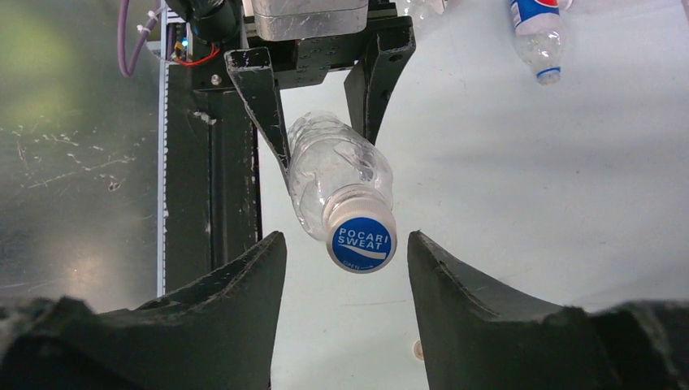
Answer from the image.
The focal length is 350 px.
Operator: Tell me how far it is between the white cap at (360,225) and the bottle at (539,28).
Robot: 52.1 cm
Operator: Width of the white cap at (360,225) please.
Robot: 2.8 cm
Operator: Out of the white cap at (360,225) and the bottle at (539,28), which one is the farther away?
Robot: the bottle
